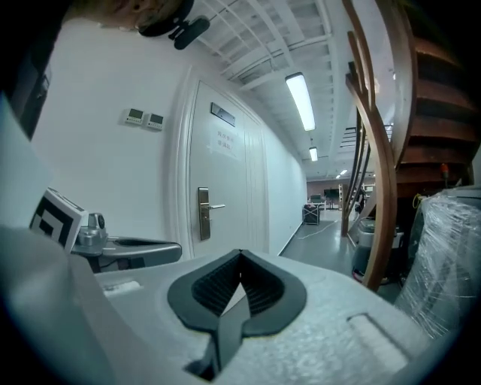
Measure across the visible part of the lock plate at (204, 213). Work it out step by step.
Actual size ~ 33.1 cm
Opposite edges: (203, 187), (206, 239)
Size in pixels = sqrt((206 - 203)**2 + (239 - 187)**2) = 52 px
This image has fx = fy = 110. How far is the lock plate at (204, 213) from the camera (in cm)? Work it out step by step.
Depth = focal length * actual size / size in pixels = 110 * 33.1 / 52 = 70.0 cm
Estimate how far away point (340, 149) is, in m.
2.549
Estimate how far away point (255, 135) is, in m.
1.243
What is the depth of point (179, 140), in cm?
55.7
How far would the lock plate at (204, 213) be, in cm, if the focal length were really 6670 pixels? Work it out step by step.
Depth = focal length * actual size / size in pixels = 6670 * 33.1 / 52 = 4245.7 cm
